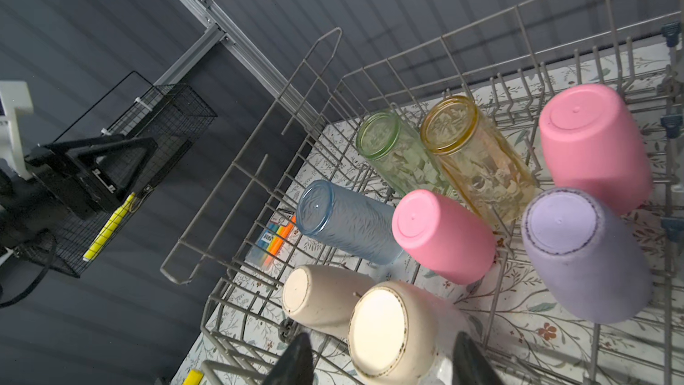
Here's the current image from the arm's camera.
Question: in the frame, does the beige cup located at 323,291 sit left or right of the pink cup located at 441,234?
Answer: Left

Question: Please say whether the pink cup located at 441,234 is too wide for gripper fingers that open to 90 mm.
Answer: No

